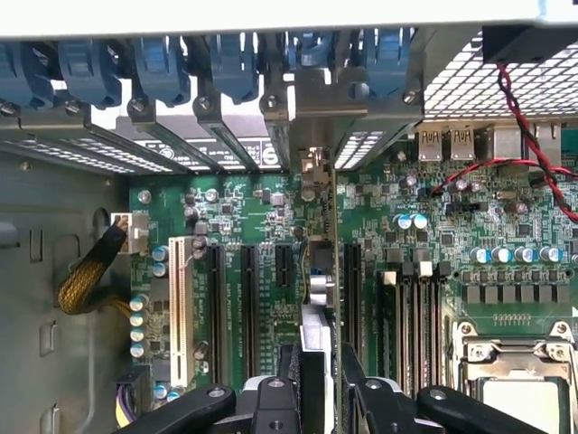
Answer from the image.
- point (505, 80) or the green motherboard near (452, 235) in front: point (505, 80)
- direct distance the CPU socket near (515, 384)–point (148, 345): 22cm
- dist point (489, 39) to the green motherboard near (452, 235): 15cm
